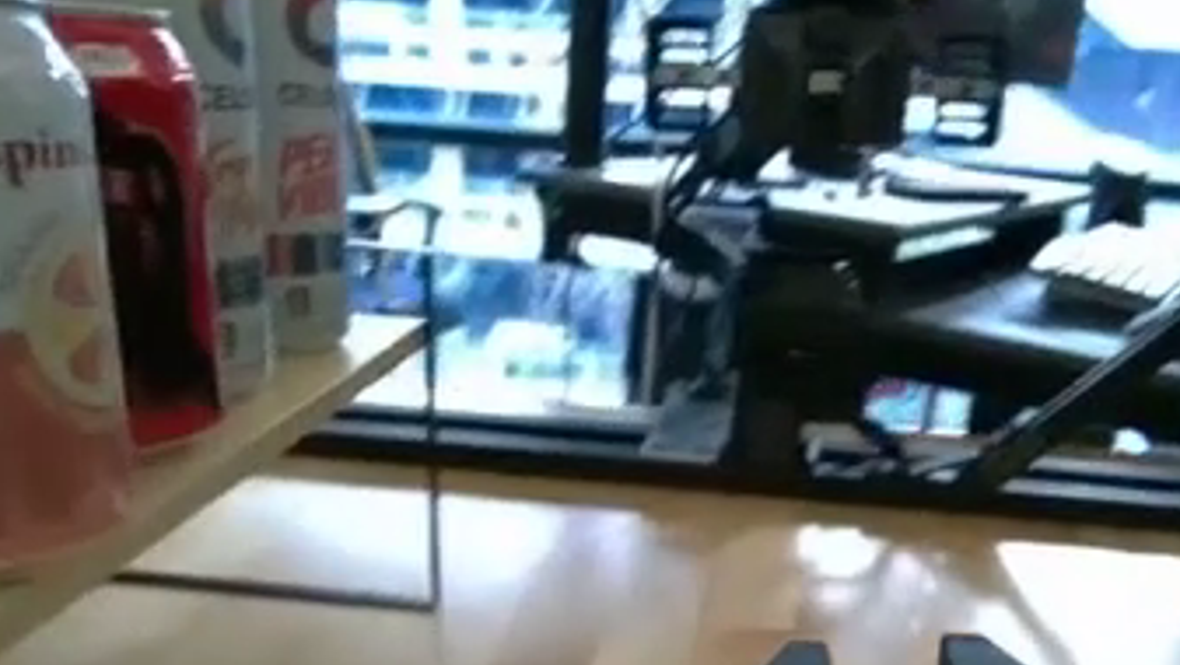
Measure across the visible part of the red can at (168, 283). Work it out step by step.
True size ≈ 11.3 cm
Opposite edges: (115, 10), (198, 432)
Apparent size = sqrt((198 - 115)^2 + (432 - 10)^2) = 430 px
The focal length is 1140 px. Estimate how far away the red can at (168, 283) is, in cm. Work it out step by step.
Distance from the camera = focal length * true size / apparent size = 1140 * 11.3 / 430 = 30.0 cm
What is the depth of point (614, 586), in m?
0.605
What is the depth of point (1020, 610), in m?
0.617
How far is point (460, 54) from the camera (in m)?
2.960
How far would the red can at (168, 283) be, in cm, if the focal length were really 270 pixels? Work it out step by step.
Distance from the camera = focal length * true size / apparent size = 270 * 11.3 / 430 = 7.1 cm
